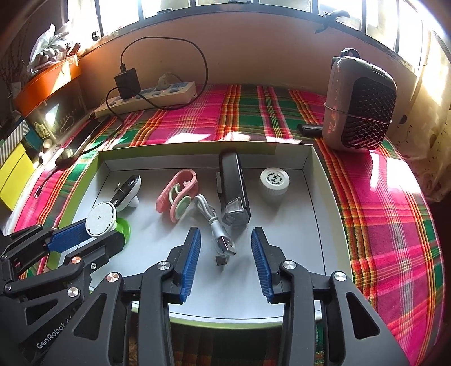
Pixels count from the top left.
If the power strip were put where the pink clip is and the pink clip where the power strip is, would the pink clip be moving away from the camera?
yes
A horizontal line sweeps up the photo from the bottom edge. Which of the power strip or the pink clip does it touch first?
the pink clip
